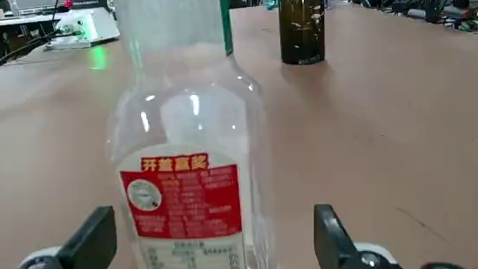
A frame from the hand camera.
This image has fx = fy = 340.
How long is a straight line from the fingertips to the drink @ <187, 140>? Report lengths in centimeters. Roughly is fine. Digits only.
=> 6
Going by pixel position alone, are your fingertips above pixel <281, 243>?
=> yes
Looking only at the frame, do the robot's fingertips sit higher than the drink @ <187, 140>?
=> no
